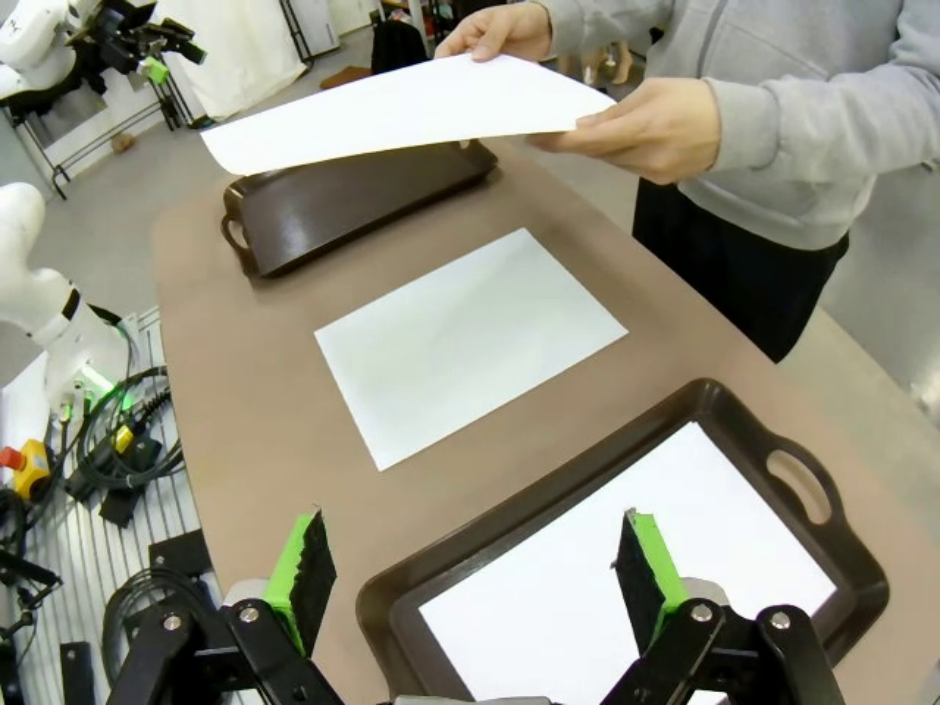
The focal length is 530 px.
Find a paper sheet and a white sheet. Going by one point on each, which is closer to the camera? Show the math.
Paper sheet: pixel (497, 322), depth ≈ 58.2 cm
White sheet: pixel (536, 624), depth ≈ 39.2 cm
Compare the depths: 39.2 < 58.2
Closer to the camera: white sheet
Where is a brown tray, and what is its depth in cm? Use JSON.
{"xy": [416, 667], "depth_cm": 38.4}
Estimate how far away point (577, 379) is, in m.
0.525
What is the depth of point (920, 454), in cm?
120.3
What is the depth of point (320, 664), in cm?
39.8
